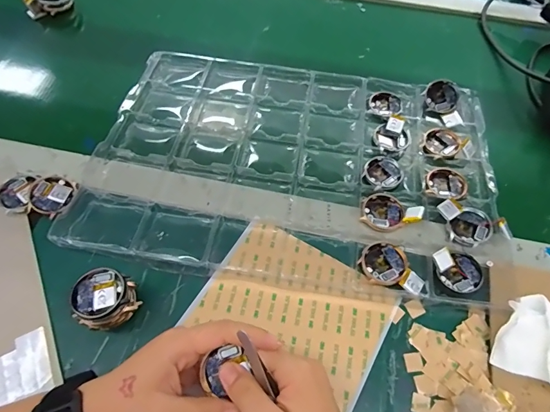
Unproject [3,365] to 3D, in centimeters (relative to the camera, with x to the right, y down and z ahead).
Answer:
(-23.8, 14.0, 34.0)

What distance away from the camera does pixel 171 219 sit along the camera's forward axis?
39.8 centimetres

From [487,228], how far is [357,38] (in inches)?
14.51

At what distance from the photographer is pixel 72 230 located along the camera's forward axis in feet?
1.244

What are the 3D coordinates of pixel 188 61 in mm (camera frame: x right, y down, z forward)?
(-121, -204, 528)

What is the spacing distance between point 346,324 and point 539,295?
182 millimetres

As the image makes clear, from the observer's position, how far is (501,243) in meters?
0.370

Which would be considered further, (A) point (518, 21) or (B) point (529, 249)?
(A) point (518, 21)

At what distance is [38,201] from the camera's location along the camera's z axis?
39.7cm

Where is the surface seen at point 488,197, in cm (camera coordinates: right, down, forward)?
(23.4, -1.0, 39.8)

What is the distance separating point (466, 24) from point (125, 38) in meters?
0.544

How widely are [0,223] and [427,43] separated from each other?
2.025 feet

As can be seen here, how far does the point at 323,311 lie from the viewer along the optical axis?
353 mm

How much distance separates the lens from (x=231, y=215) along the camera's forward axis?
0.394 m

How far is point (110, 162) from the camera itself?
0.430 metres

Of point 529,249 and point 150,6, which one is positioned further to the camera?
point 150,6

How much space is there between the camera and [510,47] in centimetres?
58.2

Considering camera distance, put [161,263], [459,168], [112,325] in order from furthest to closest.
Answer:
[459,168] > [161,263] > [112,325]

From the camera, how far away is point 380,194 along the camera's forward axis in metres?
0.407

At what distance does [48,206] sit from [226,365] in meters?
0.262

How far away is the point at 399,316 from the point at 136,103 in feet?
1.299

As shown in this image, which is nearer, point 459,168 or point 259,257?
point 259,257

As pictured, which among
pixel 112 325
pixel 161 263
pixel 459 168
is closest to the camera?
pixel 112 325
